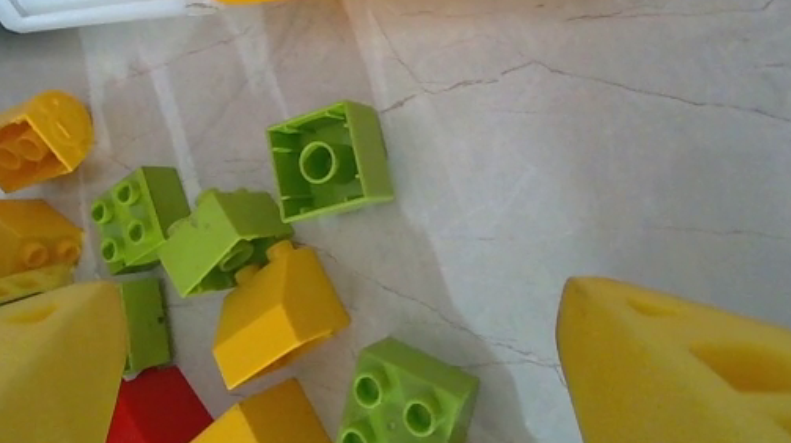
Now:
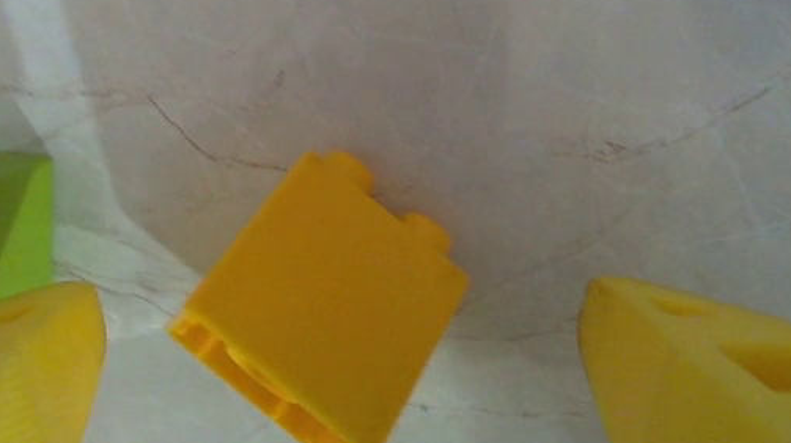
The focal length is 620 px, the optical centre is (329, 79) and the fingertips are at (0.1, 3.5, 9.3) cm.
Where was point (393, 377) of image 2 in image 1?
out of view
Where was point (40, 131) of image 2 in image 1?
[476, 359]
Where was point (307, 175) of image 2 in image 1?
out of view
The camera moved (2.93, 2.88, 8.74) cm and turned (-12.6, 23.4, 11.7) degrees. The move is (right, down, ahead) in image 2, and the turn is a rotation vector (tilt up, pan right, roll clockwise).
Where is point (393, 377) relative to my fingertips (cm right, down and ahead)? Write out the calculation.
In image 1: out of view, so can't triangulate
Estimated depth ~ 8.8 cm
Right of the camera = (x - centre x) * depth / focal length = (393 - 329) * 8.8 / 620 = 0.9 cm
Down from the camera = (y - centre y) * depth / focal length = (377 - 79) * 8.8 / 620 = 4.2 cm
Offset = (right, down, depth) - fingertips = (0.9, 4.2, 8.8) - (0.1, 3.5, 9.3) = (0.8, 0.7, -0.5) cm
Would the fingertips close on that exact spot? yes
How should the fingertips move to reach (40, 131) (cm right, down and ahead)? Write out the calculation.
In image 1: (476, 359)
Lens distortion: small
With the camera's turn undone = (476, 359) rotated by (12.6, -23.4, -11.7) degrees = (254, 195)
Parallax in x = 254 - 40 = 214 px
Pixels from centre = 254 - 329 = -75 px
Depth = (focal length * move right - pixels from centre * move ahead) / parallax = (620 * 2.93 - (-75) * 8.74) / 214 = (1816.6 - (-655.5)) / 214 = 2472.1 / 214 = 11.6 cm
Right of the camera = (x - centre x) * depth / focal length = (40 - 329) * 11.6 / 620 = -5.4 cm
Down from the camera = (y - centre y) * depth / focal length = (131 - 79) * 11.6 / 620 = 1.0 cm
Offset = (right, down, depth) - fingertips = (-5.4, 1.0, 11.6) - (0.1, 3.5, 9.3) = (-5.5, -2.5, 2.3) cm
Would the fingertips close on that exact spot? no
